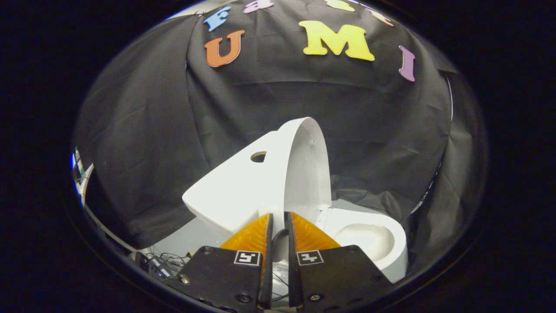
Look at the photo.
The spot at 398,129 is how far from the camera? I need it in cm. 64.5 cm
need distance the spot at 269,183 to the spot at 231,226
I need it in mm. 70 mm
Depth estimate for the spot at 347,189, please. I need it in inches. 41.5 in
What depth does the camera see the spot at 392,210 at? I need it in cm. 82.9 cm
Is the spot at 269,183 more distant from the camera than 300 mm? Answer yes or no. No
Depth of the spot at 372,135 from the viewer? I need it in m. 0.757 m
